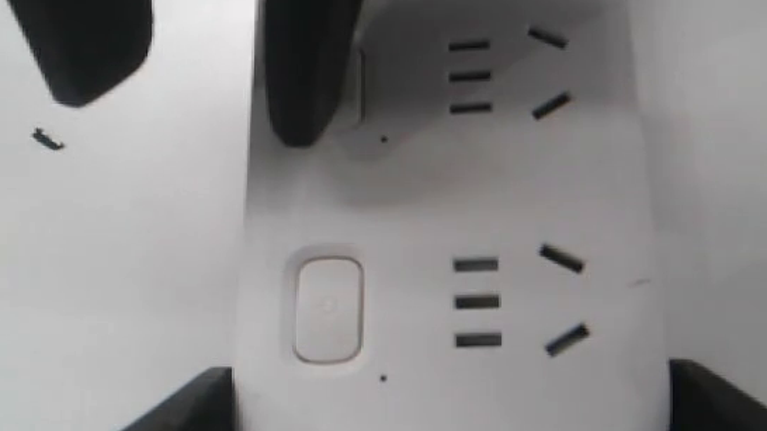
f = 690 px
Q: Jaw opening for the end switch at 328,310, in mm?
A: 11 millimeters
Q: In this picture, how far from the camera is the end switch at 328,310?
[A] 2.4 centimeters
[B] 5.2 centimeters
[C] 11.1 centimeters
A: C
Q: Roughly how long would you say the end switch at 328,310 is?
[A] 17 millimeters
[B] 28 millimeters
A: A
